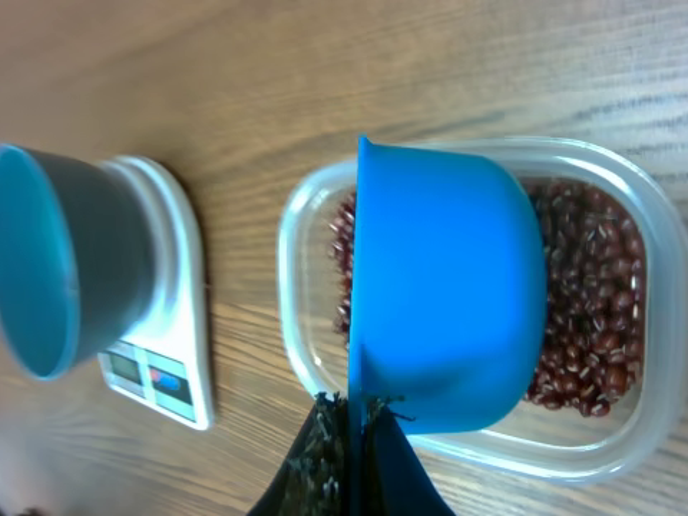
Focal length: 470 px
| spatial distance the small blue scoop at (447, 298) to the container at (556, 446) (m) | 0.097 |
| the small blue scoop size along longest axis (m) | 0.074 |
